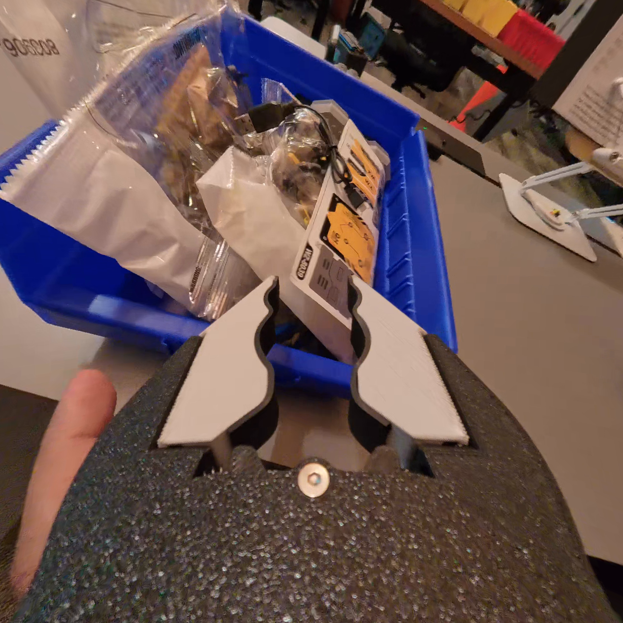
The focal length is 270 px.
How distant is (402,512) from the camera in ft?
0.158

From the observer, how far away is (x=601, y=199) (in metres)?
3.323

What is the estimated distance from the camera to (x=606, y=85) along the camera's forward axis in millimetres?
349

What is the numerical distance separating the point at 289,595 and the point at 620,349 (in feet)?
1.993

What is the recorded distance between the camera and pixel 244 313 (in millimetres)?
105

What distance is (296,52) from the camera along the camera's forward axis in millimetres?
257

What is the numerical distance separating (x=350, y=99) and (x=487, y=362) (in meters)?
0.318

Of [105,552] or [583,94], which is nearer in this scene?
[105,552]

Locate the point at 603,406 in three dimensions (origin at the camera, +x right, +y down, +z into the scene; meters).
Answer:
(0.360, 0.117, 0.332)

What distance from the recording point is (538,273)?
433mm

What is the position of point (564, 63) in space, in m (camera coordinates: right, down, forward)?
(0.328, -0.322, 0.341)

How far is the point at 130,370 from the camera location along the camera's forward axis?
177 mm

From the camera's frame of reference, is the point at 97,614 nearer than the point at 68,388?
Yes

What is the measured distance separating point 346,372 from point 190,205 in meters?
0.142

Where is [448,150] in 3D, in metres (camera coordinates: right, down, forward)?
(0.279, -0.329, 0.543)

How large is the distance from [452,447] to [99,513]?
0.238ft

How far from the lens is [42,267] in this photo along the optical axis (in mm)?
129

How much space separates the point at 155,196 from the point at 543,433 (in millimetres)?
390

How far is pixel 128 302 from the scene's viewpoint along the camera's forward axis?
146 mm

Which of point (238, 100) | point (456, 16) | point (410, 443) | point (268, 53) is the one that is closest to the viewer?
point (410, 443)

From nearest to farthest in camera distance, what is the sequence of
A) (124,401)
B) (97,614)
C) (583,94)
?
(97,614)
(124,401)
(583,94)

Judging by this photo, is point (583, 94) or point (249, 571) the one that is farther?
point (583, 94)

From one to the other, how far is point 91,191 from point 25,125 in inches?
8.56
